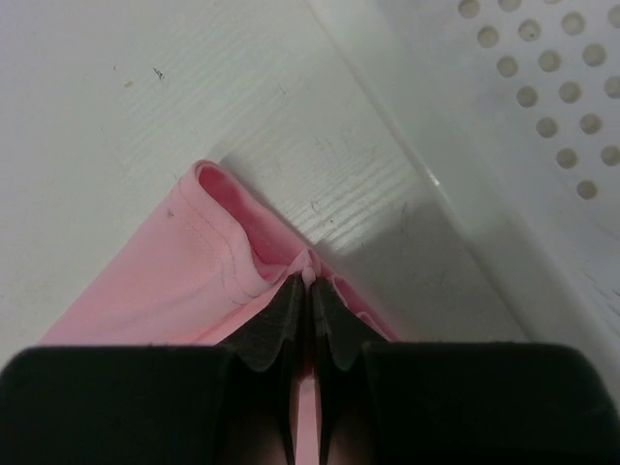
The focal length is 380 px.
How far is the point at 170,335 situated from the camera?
170 millimetres

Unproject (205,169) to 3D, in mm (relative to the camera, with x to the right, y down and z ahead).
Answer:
(-43, -26, 162)

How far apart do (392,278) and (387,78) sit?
7.5 cm

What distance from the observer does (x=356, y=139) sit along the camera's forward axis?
147 mm

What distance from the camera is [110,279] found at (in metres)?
0.181

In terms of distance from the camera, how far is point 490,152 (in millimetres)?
130

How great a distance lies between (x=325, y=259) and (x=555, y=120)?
0.094m

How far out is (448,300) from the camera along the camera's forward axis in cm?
14.1

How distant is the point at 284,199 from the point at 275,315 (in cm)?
6.7

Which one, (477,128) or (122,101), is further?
(122,101)

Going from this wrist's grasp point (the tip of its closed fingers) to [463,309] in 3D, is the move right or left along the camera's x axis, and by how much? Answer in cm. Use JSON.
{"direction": "right", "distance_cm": 6.0}

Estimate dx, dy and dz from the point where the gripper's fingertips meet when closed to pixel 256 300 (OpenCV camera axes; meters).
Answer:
(-0.018, 0.010, 0.006)

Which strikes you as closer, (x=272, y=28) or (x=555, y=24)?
(x=555, y=24)

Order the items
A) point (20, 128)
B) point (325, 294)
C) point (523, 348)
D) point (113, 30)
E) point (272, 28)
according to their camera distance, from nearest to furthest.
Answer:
point (523, 348) → point (325, 294) → point (272, 28) → point (113, 30) → point (20, 128)

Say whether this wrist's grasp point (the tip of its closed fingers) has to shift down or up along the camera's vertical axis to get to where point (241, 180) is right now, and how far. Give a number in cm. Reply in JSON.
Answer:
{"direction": "up", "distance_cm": 4.0}

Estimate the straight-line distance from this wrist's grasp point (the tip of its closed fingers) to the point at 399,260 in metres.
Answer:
0.039

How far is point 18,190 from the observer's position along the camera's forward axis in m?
0.203

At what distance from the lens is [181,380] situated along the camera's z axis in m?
0.038

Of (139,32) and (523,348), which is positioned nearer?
(523,348)

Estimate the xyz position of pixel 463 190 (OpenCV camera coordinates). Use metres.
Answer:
(0.055, -0.014, 0.135)

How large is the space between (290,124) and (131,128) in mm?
79

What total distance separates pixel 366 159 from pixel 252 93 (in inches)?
2.19

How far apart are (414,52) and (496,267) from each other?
0.083 meters

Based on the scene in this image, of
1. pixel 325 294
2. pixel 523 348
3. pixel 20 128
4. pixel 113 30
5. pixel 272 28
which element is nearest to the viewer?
pixel 523 348

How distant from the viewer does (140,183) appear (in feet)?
0.587

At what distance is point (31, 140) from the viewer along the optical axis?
197mm

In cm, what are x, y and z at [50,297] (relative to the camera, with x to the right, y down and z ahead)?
(-13.9, 3.6, 20.3)
